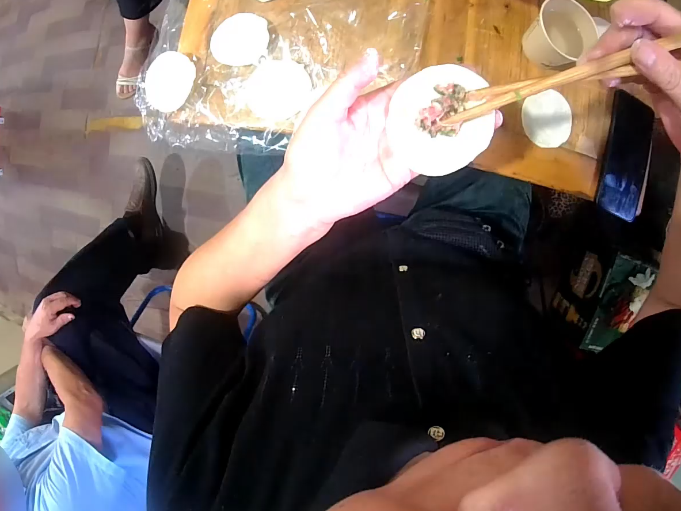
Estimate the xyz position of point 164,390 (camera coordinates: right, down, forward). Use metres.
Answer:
(-0.159, 0.126, 0.279)

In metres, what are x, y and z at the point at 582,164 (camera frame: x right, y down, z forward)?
(0.308, -0.110, 0.360)

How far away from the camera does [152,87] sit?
14.93 inches

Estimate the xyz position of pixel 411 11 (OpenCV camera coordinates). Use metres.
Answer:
(0.088, -0.285, 0.339)

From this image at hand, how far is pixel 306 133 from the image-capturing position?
220mm

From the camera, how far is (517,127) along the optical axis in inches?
14.16

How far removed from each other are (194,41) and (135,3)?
1.503ft

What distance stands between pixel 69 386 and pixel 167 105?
0.578m

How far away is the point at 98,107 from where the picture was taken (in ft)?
3.590

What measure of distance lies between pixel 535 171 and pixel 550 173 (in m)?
0.022

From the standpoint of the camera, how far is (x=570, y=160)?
36.0cm

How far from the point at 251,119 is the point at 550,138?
36.4cm

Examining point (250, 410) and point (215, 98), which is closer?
point (250, 410)

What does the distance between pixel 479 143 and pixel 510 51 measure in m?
0.238

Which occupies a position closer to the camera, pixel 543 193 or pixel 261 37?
pixel 261 37

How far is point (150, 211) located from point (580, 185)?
1085mm

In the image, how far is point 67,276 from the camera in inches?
27.61

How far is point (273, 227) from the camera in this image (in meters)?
0.268

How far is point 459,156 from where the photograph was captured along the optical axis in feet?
0.739

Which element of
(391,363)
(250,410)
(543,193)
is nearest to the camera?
(250,410)

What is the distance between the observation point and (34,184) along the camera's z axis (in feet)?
3.872

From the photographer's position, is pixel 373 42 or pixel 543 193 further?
pixel 543 193

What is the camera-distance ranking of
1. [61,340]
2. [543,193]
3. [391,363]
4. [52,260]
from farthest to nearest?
[52,260] → [543,193] → [61,340] → [391,363]
